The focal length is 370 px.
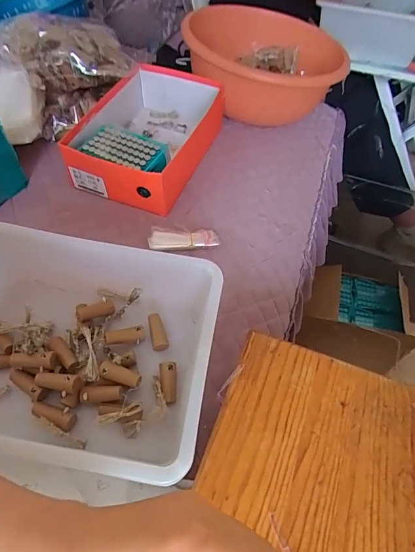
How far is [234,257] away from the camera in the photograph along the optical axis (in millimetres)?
600

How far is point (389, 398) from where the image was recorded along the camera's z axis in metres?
0.392

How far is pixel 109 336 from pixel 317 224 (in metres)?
0.449

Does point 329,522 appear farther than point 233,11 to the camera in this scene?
No

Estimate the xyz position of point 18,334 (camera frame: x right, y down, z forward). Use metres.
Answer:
(-0.245, 0.075, 0.483)

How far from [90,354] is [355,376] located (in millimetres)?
316

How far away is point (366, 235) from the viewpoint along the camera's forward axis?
121.9 cm

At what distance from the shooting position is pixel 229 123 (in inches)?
31.23

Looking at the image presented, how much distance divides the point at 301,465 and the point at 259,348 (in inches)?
4.95

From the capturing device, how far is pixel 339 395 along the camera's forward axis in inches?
15.45

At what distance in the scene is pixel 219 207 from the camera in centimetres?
65.9

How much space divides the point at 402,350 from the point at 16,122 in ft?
3.026

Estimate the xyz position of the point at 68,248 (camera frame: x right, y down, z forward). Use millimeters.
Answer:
(-180, -36, 483)

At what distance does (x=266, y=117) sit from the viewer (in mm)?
779

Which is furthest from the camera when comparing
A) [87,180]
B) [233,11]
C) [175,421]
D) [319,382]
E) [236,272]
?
[233,11]

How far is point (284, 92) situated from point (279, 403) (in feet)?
1.961

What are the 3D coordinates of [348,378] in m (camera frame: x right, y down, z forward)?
(0.154, 0.112, 0.404)

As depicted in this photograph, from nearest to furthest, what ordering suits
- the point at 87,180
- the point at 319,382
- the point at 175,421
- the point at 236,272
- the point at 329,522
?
the point at 329,522, the point at 319,382, the point at 175,421, the point at 236,272, the point at 87,180

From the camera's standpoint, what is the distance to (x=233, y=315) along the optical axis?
0.550m

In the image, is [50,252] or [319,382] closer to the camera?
[319,382]

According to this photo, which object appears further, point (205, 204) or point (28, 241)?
point (205, 204)

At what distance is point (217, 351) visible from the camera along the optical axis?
1.644 ft

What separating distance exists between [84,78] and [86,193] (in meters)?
0.218
